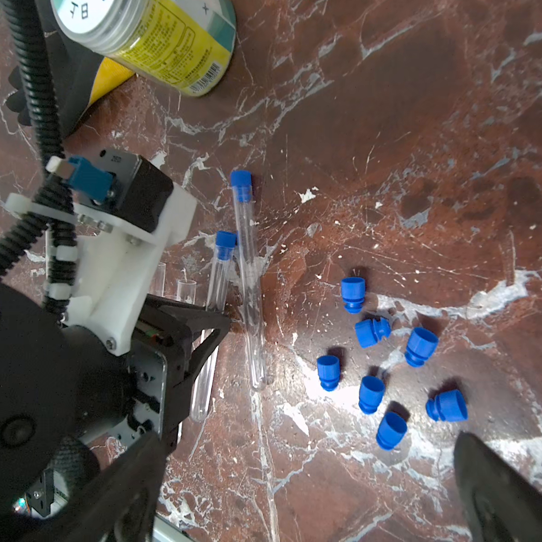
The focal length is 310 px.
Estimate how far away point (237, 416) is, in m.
0.266
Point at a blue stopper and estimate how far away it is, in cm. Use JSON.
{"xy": [445, 407], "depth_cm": 17.8}
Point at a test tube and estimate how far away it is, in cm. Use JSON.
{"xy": [241, 177], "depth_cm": 23.8}
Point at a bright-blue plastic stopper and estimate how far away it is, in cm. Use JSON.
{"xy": [326, 363], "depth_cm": 21.0}
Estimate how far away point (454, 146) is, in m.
0.179
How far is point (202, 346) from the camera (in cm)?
23.7
